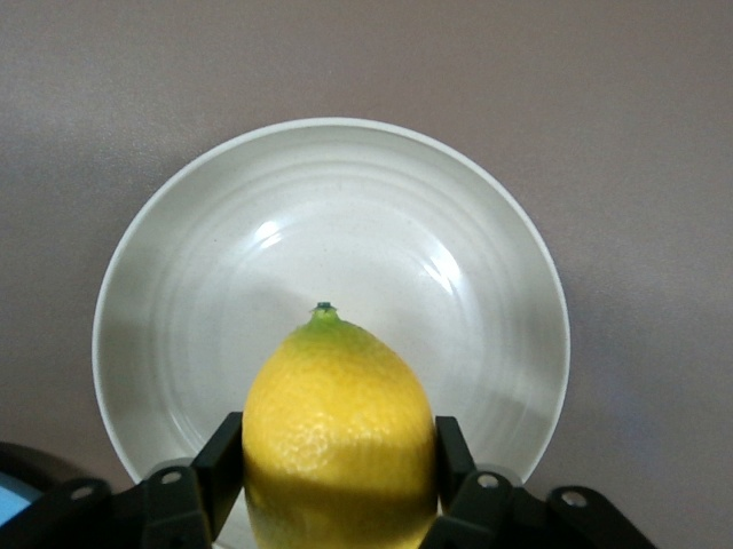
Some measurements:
- What is the distance between the camera and the surface at (497, 456)?
A) 9 cm
B) 44 cm
C) 20 cm
- C
- Determine whether the surface at (249, 228) is positioned at a distance of less than 25 cm from the camera.
A) Yes
B) No
- A
- closest to cam between the surface at (30, 412) and the surface at (318, 315)?
A) the surface at (30, 412)
B) the surface at (318, 315)
- B
- Tell me how far into the scene the surface at (148, 482) sits, measured from the camera.
A) 3 cm
B) 7 cm
C) 4 cm
D) 11 cm
- D
- Distance, the surface at (30, 412) to the surface at (497, 456)?
A) 22 cm
B) 33 cm
C) 52 cm
- A
- Distance from camera to the surface at (142, 198): does it exceed 9 cm?
A) No
B) Yes
- B
- Give me the depth of the surface at (503, 379).
A) 14 cm
B) 20 cm
- B
- How far apart are the surface at (318, 315) and the surface at (142, 198) in real space, point to point?
A) 10 cm
B) 15 cm
C) 24 cm
- A
